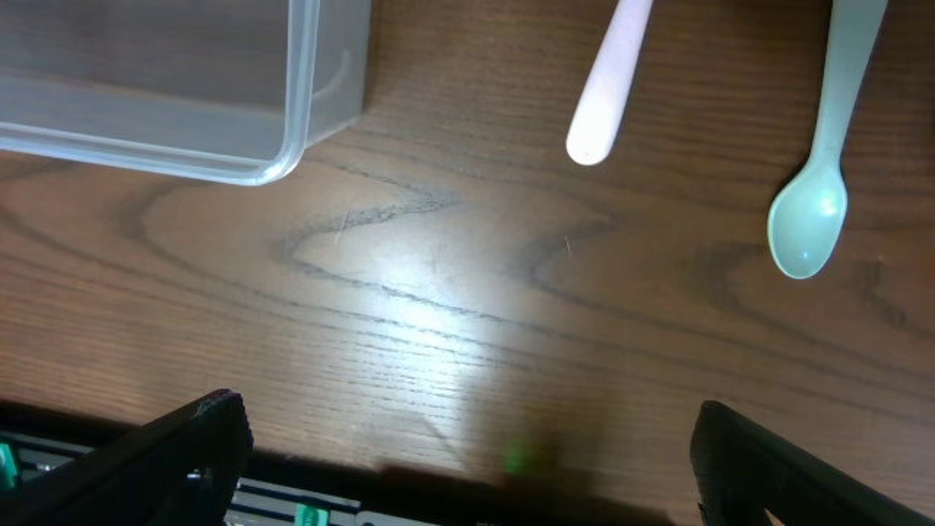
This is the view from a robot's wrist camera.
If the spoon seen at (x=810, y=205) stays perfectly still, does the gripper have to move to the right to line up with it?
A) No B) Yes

B) Yes

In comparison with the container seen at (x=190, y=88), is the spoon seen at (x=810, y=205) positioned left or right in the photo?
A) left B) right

B) right

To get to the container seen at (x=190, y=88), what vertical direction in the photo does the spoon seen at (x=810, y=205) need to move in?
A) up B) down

A) up

